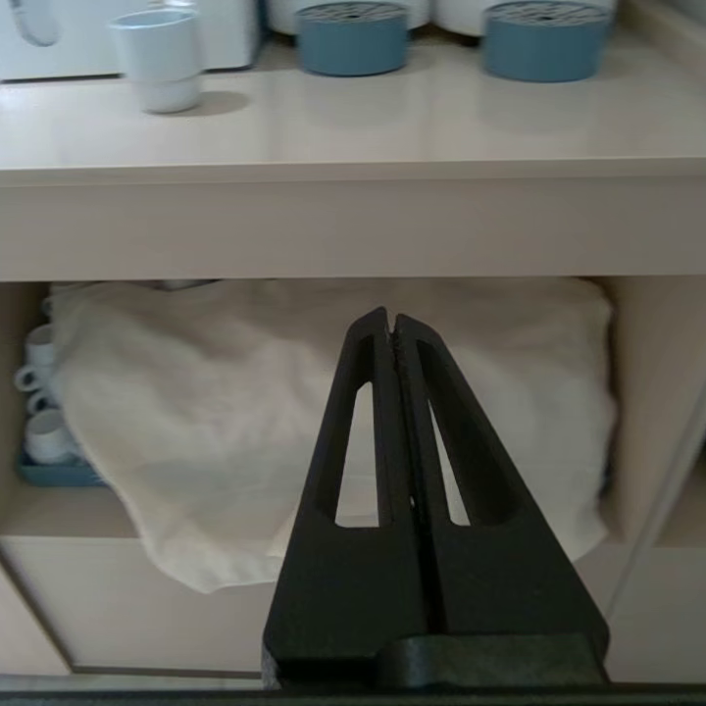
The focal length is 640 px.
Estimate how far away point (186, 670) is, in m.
1.054
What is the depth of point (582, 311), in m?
0.804
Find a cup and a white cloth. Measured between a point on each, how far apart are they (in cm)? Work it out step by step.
Cup: pixel (154, 32), depth ≈ 54.8 cm
White cloth: pixel (198, 366), depth ≈ 81.0 cm
Offset across the image ≈ 29.0 cm
Depth offset = 81.0 - 54.8 = 26.2 cm
Distance = sqrt(offset across the image^2 + depth offset^2) = sqrt(29.0^2 + 26.2^2) = 39.1 cm
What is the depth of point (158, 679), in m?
1.036
